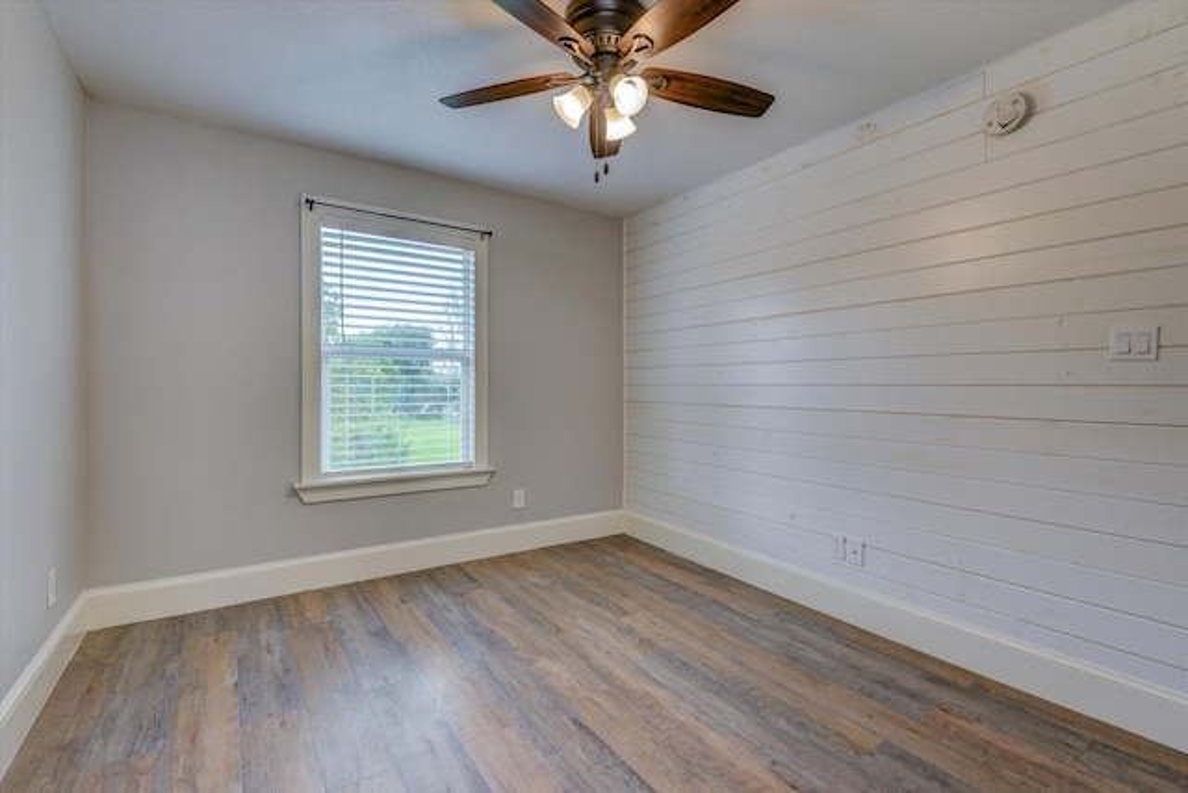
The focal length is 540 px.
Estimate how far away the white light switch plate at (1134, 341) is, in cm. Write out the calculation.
Opposite edges: (1109, 343), (1158, 343)
Actual size ≈ 16.4 cm
Apparent size = 1158 - 1109 = 49 px
Depth = focal length · actual size / apparent size = 540 · 16.4 / 49 = 180.7 cm
